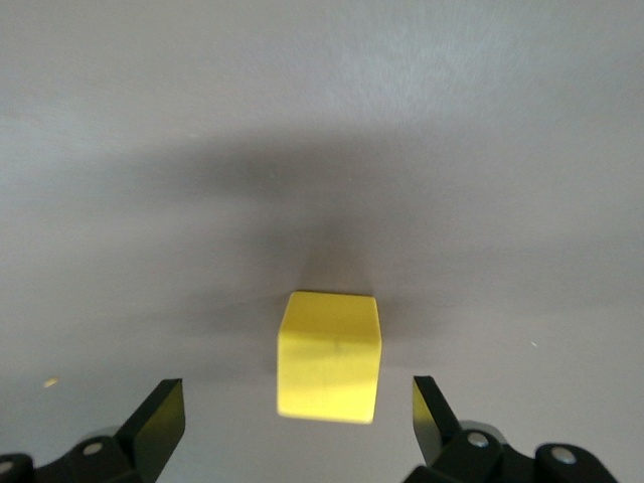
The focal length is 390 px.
Need the farther of pixel <592, 464> and pixel <243, 417> from the camera. Answer: pixel <243, 417>
Estimate the camera's range to pixel <528, 427>. Use centimetres. Answer: 25.6
how far between pixel <592, 464> and pixel <424, 137>
Use centimetres. Answer: 15.9
Who is nearer to the camera, pixel <209, 345> or pixel <424, 137>? Answer: pixel <424, 137>
